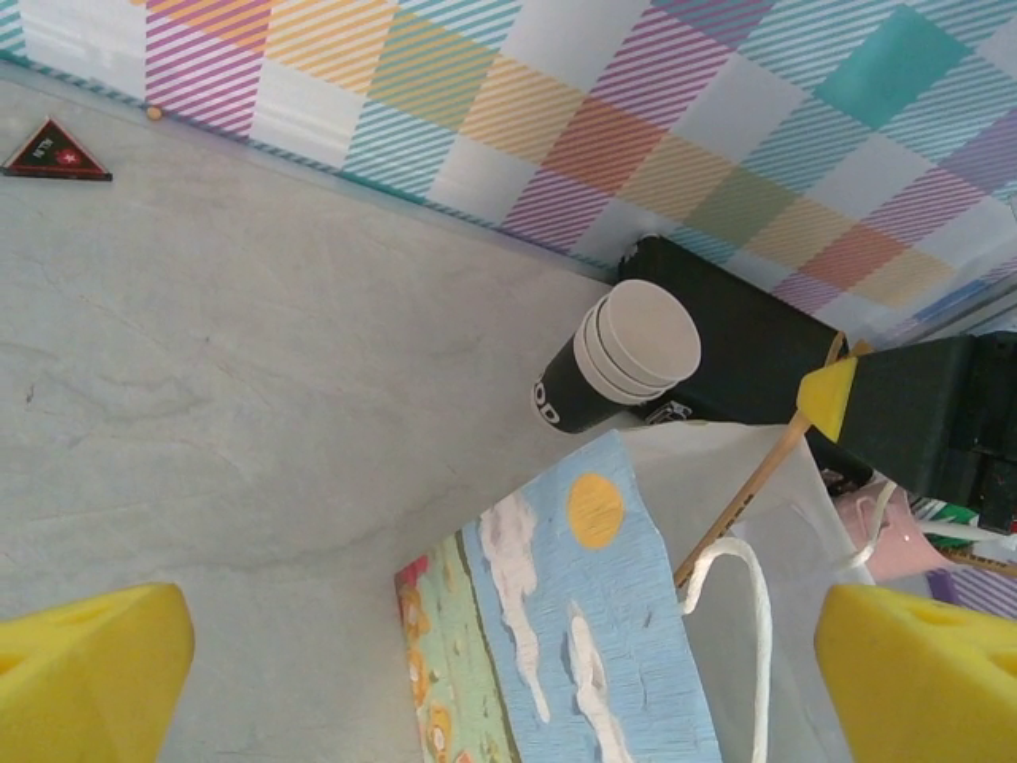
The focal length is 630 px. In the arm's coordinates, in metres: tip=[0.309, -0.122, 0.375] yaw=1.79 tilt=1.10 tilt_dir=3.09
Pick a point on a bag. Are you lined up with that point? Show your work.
Bag: at (556, 652)
Where the gripper would land, going straight down: (218, 743)
Offset right in the picture ≈ 0.108 m
Offset up in the picture ≈ 0.027 m
Picture right, in the arm's axes = (cos(yaw), sin(yaw)) = (cos(1.79), sin(1.79)) = (-0.217, 0.976)
Picture up, in the arm's axes = (-sin(yaw), cos(yaw)) = (-0.976, -0.217)
Move = offset right × picture right + offset up × picture up = 0.108 × (-0.217, 0.976) + 0.027 × (-0.976, -0.217) = (-0.050, 0.100) m
Goal = tip + move = (0.309, -0.122) + (-0.050, 0.100) = (0.259, -0.022) m
Distance to move = √((-0.050)² + 0.100²) = 0.112 m
Lined up (within 0.02 m)? 0.112 ≥ 0.02, so no
